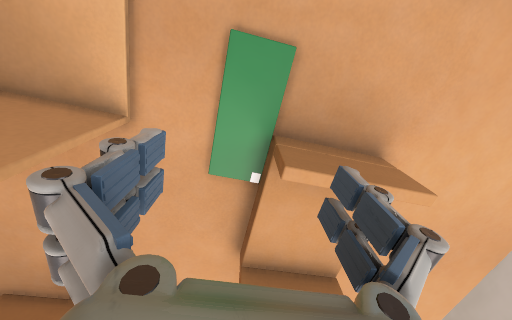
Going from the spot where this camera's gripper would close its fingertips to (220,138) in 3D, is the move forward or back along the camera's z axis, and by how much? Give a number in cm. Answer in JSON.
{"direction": "forward", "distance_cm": 20.7}

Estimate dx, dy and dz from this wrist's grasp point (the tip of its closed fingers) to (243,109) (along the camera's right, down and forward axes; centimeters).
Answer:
(-1.6, -9.7, 18.8)

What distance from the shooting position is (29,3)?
0.264 meters

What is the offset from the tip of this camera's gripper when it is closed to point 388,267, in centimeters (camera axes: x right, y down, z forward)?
(4.8, 2.2, -8.2)

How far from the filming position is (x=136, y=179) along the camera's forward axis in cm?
10.2

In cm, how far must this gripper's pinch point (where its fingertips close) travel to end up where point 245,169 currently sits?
23.5

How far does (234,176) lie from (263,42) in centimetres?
22.8

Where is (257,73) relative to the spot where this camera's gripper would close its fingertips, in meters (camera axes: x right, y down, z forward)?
(0.007, -0.147, 0.166)

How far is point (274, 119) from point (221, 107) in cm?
9.0

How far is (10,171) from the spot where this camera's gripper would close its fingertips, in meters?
0.198

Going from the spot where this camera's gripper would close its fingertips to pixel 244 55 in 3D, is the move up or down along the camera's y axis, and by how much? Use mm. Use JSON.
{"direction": "up", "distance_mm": 169}

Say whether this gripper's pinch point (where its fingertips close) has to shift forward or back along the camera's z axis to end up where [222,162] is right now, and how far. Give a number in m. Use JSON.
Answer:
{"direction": "forward", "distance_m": 0.226}

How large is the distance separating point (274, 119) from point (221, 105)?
9.1cm

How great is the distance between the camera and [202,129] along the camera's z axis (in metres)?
0.356

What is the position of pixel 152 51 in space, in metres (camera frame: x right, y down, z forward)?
(-0.154, -0.161, 0.303)

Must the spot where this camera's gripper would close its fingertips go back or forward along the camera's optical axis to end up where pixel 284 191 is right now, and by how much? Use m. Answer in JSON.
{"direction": "forward", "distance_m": 0.209}

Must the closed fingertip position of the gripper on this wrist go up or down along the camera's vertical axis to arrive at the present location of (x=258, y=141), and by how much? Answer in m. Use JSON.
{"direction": "up", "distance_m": 0.046}

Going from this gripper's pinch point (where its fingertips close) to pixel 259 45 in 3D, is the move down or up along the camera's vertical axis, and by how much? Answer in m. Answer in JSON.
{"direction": "up", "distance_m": 0.181}

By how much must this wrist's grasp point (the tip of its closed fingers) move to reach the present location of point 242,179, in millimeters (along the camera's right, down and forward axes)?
(-22, 24, 243)

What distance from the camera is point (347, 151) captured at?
37.5 centimetres
